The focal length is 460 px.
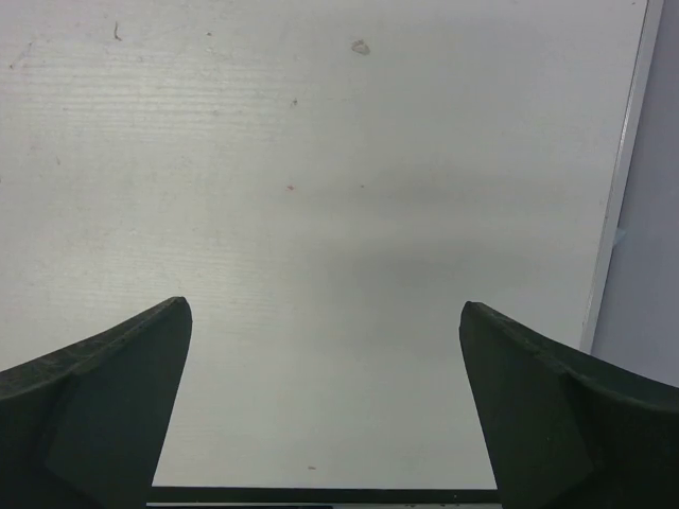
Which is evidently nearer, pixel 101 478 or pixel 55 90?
pixel 101 478

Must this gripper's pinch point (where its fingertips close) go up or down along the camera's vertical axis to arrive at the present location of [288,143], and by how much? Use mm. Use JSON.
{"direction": "up", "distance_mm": 89}

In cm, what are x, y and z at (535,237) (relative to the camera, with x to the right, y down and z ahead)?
(13.6, -1.2, 32.2)

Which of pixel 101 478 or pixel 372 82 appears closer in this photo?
pixel 101 478

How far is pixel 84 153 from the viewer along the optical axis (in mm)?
285

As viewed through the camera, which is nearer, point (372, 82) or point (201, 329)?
point (372, 82)

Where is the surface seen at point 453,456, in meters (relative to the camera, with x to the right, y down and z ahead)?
(0.088, 0.156, 0.356)

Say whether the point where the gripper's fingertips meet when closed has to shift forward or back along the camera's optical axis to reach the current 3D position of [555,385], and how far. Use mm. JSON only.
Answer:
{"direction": "back", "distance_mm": 62}

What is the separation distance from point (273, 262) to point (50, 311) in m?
0.153

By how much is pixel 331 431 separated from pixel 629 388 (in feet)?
0.958

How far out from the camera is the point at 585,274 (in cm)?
33.2

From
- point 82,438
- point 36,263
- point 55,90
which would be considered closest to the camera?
point 82,438

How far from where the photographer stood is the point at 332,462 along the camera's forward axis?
1.143 feet

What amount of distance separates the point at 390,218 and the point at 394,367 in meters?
0.109

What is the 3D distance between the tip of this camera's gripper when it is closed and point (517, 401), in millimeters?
66

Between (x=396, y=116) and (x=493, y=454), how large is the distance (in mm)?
227

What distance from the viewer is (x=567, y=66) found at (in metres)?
0.298

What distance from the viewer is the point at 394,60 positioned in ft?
0.947

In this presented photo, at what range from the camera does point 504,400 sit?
0.112 m

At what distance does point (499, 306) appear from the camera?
33.2 centimetres

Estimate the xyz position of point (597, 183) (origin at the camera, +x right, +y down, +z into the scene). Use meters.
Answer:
(0.178, -0.049, 0.319)

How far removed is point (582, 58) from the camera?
0.298 meters

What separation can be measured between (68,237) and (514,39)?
0.313 metres

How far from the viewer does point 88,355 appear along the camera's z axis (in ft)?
0.306

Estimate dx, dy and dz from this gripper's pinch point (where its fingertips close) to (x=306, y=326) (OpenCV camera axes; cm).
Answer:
(-1.8, 3.2, 17.3)

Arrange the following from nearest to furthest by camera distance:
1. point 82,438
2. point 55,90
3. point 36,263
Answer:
point 82,438, point 55,90, point 36,263

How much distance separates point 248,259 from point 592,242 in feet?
0.792
